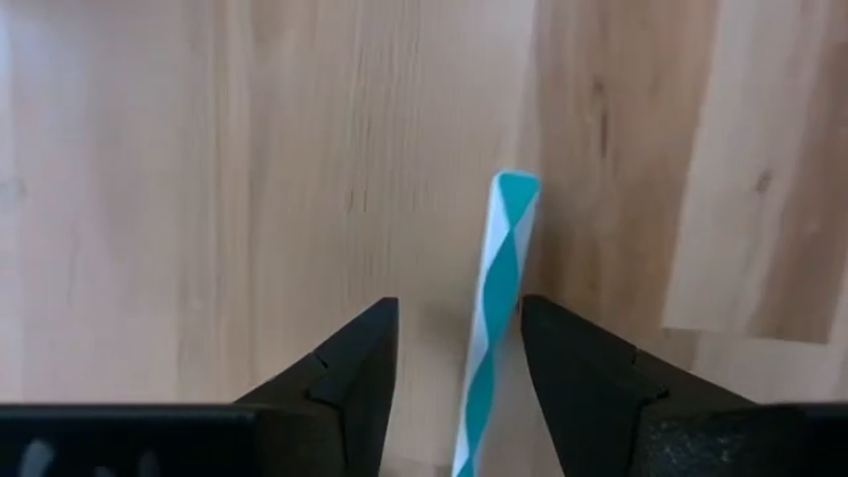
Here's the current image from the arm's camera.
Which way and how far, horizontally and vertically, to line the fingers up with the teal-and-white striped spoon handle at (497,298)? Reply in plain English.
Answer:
0.3 inches to the right and 0.3 inches up should do it.
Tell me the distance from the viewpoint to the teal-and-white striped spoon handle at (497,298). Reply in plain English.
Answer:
About 4.0 inches from the camera.
